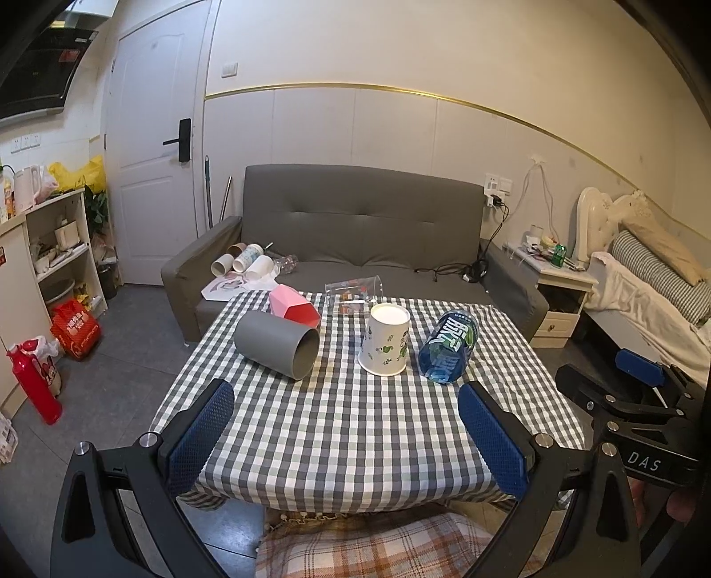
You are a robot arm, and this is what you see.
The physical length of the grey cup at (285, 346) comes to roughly 12 centimetres.
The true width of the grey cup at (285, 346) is 7 centimetres.
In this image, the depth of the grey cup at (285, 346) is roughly 32 centimetres.
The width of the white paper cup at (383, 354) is 6 centimetres.
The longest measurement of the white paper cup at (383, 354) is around 10 centimetres.
